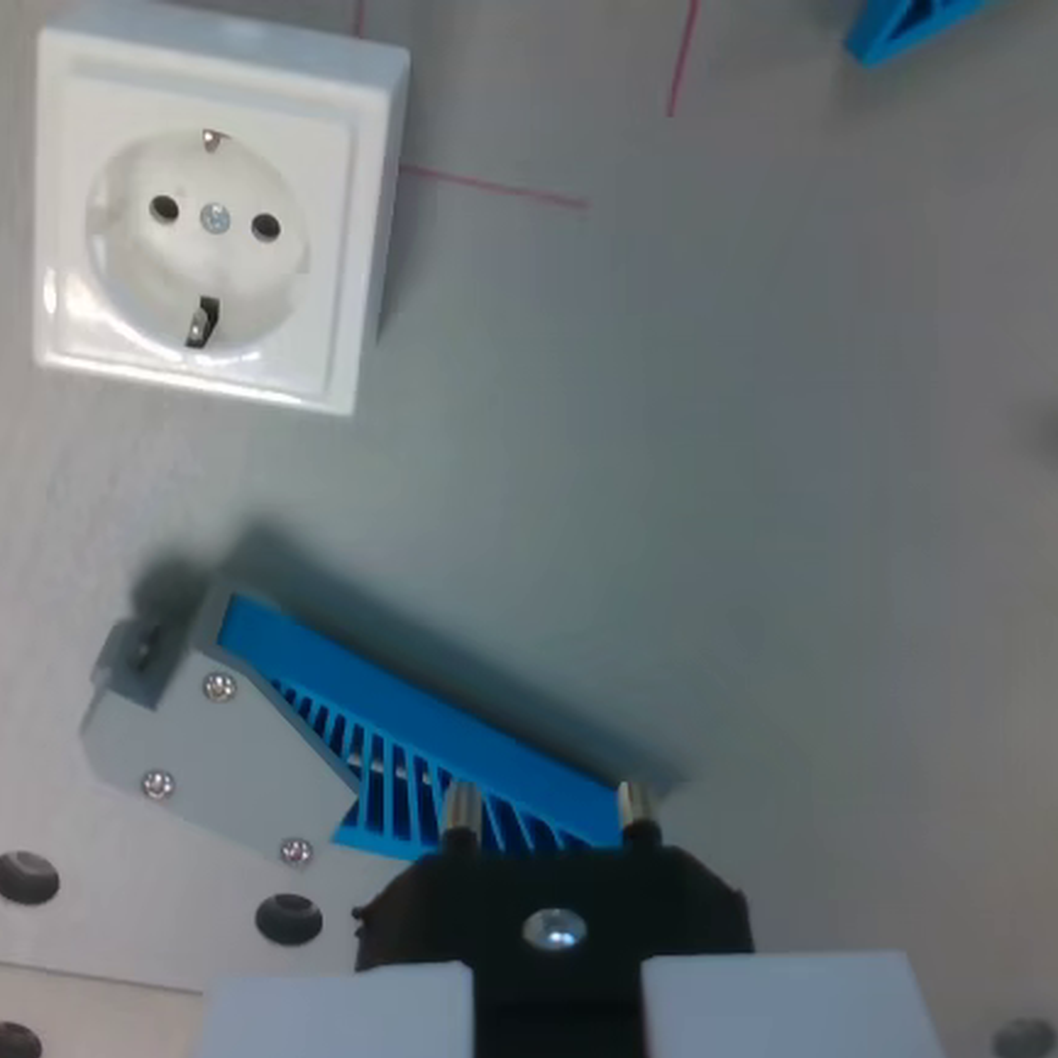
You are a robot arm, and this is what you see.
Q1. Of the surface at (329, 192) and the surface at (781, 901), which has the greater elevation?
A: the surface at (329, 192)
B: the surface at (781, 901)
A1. A

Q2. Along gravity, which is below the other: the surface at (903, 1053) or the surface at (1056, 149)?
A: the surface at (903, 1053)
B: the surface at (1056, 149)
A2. B

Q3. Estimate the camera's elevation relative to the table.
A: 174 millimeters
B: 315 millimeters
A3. B

